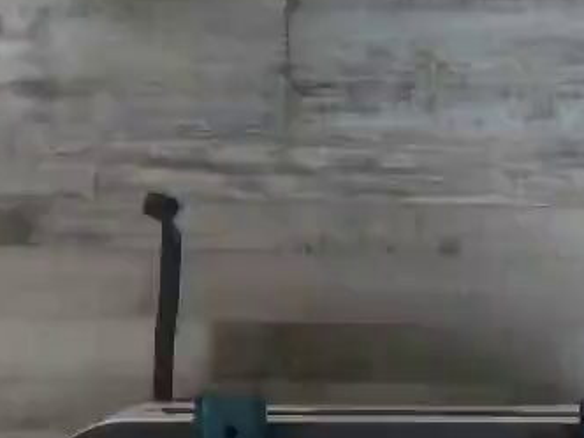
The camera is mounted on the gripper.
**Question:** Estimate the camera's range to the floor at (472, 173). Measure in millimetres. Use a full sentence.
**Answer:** Along the camera's viewing axis, the floor at (472, 173) is 975 millimetres out.

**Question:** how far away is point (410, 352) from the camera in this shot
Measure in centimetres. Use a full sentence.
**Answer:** The depth of point (410, 352) is 97.8 centimetres.

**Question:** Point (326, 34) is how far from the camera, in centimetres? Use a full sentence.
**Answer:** Point (326, 34) appears at a camera distance of 99.1 centimetres.

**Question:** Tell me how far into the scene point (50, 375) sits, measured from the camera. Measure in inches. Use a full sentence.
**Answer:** The z-distance from the camera to point (50, 375) is 39.8 inches.

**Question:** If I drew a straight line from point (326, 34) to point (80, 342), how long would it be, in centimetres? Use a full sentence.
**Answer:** Measured in 3D, the distance from point (326, 34) to point (80, 342) is 37.0 centimetres.

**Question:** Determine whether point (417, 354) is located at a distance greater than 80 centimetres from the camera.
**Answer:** yes

